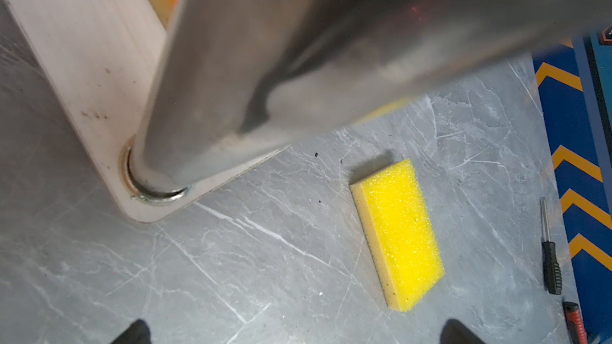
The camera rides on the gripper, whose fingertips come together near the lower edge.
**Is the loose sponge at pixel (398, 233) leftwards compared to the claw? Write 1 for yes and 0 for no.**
0

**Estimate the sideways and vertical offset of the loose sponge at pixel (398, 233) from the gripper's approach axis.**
9.4 centimetres right; 9.0 centimetres down.

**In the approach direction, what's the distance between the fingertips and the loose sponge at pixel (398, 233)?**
16.2 centimetres.

